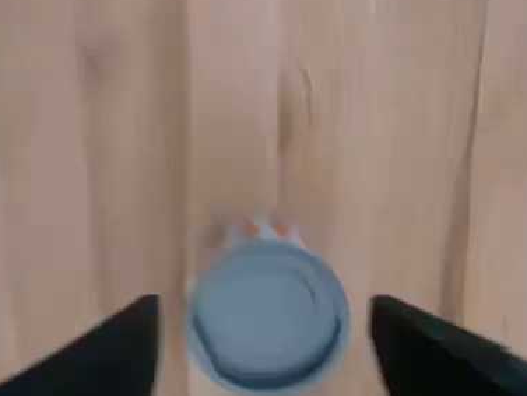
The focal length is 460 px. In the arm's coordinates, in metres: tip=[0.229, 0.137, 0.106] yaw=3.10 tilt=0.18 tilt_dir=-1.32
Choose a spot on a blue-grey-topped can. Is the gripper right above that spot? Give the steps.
Blue-grey-topped can: at (270, 319)
Spot straight below the gripper: (265, 250)
Offset right in the image ≈ 0.002 m
Offset up in the image ≈ -0.028 m
Image right, in the arm's axes = (cos(yaw), sin(yaw)) = (cos(3.10), sin(3.10)) = (-0.999, 0.042)
Image up, in the arm's axes = (-sin(yaw), cos(yaw)) = (-0.042, -0.999)
Move = offset right × image right + offset up × image up = 0.002 × (-0.999, 0.042) + (-0.028) × (-0.042, -0.999) = (-0.001, 0.028) m
New position = tip + move = (0.229, 0.137) + (-0.001, 0.028) = (0.228, 0.165) m
Length of the move = √((-0.001)² + 0.028²) = 0.028 m
Lined up (within 0.02 m)? 0.028 ≥ 0.02, so no
